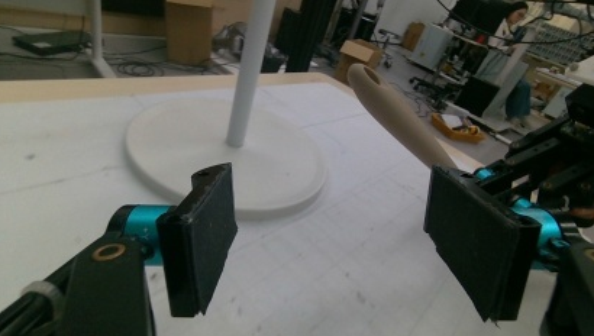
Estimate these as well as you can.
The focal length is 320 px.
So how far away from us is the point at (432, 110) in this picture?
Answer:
~315.3 centimetres
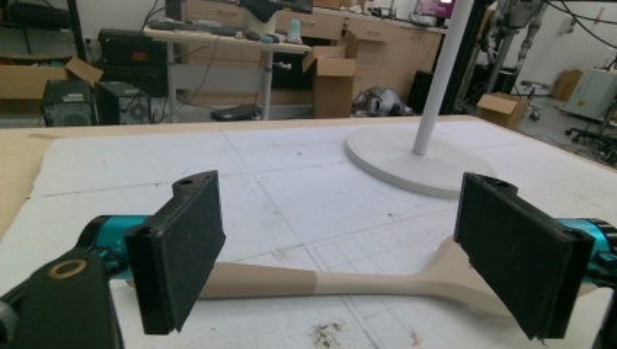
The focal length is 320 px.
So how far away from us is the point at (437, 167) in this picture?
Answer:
~41.6 centimetres
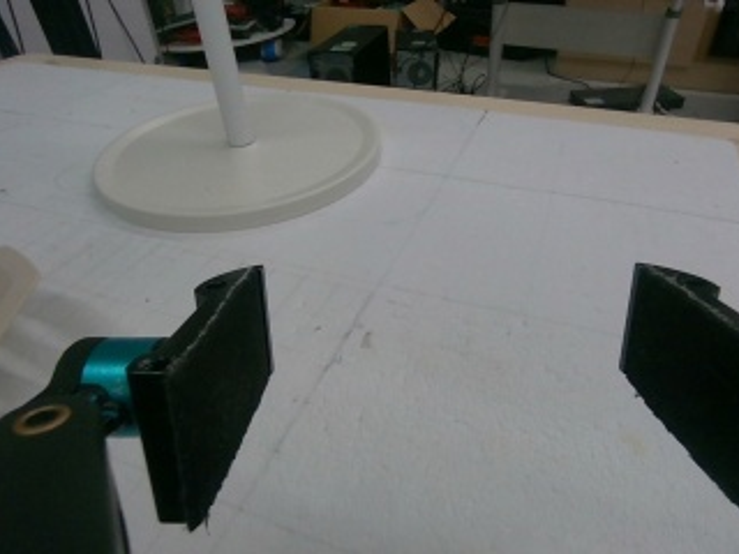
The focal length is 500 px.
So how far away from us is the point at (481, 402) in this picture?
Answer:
~20.0 centimetres
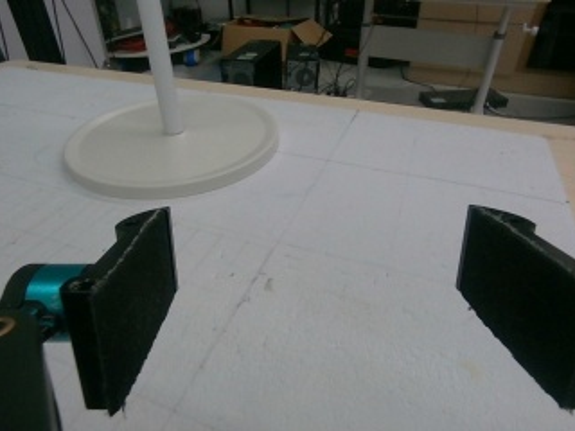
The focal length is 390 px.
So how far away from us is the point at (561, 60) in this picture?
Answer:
~214.7 centimetres
